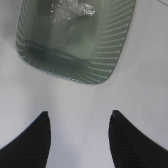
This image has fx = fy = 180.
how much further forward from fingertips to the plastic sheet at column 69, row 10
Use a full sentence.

Ignoring sideways offset, the plastic sheet at column 69, row 10 is ahead of the fingertips along the gripper's axis by 22.4 cm.

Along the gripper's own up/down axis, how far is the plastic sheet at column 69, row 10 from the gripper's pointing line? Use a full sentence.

Aligning the fingers with the plastic sheet at column 69, row 10, as seen in the wrist camera, takes a vertical move of 5.5 cm up.

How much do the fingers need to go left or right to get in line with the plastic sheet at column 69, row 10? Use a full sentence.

To be in line with the plastic sheet at column 69, row 10, the fingertips should slide 1.2 cm to the left.

